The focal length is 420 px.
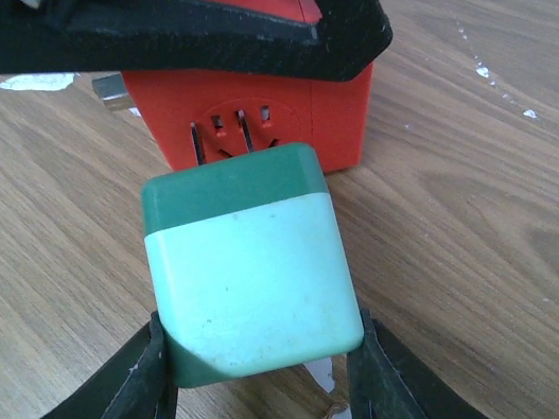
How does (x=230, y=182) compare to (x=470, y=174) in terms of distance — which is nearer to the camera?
(x=230, y=182)

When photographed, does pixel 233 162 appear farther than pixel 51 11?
Yes

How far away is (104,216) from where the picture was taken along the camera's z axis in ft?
0.472

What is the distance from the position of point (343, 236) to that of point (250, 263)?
0.058 metres

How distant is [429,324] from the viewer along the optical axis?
121 millimetres

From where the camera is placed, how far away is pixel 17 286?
135 mm

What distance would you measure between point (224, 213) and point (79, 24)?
0.042 m

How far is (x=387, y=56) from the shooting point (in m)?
0.164

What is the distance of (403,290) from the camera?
12.6 centimetres

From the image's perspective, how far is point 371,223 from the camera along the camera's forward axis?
0.444 ft

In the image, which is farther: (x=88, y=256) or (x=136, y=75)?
(x=88, y=256)

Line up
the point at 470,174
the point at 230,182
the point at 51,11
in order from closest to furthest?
the point at 51,11, the point at 230,182, the point at 470,174

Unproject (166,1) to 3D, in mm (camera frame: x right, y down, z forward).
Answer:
(-21, -39, 77)

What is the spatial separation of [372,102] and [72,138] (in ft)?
0.385

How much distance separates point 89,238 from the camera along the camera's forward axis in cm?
14.1

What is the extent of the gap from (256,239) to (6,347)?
10.0 cm

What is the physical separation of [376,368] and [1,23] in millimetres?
83

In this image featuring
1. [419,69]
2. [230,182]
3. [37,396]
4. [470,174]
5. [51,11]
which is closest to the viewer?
[51,11]

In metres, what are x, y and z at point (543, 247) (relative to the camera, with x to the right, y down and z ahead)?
(0.080, 0.012, 0.128)

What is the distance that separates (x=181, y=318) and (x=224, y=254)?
0.59 inches

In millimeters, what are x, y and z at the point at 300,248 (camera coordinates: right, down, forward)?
(4, 8, 83)

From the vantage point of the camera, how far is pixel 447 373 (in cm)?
11.5

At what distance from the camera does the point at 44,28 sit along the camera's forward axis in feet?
0.206
